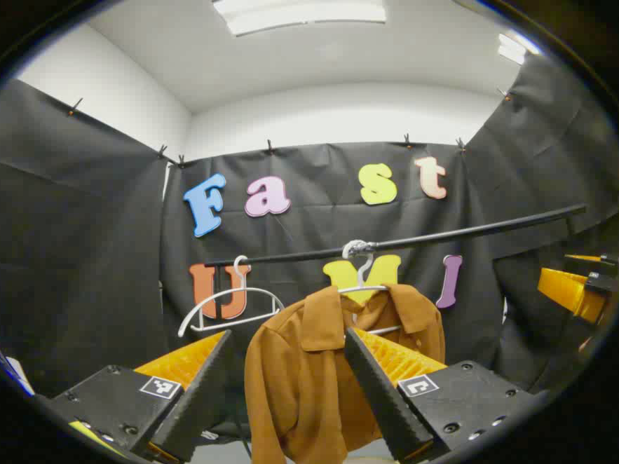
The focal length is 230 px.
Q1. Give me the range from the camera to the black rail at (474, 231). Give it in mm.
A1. about 271 millimeters

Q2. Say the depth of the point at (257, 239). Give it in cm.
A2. about 97 centimeters

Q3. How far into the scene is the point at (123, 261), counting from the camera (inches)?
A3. about 28 inches

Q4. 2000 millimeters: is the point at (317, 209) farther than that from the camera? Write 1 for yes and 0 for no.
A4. 0

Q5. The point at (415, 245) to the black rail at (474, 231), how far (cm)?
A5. about 10 centimeters

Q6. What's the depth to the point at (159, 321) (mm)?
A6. about 789 millimeters

